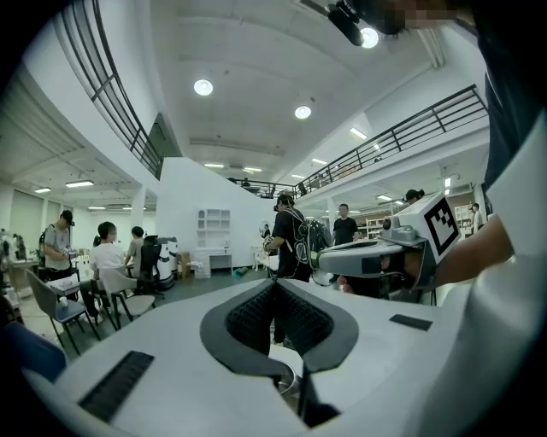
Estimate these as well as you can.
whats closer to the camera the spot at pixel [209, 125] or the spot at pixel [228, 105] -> Closer: the spot at pixel [228, 105]
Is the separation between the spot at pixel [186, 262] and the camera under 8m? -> Yes.
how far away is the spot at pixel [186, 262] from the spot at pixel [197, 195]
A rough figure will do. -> approx 2.2m
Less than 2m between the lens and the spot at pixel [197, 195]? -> No.
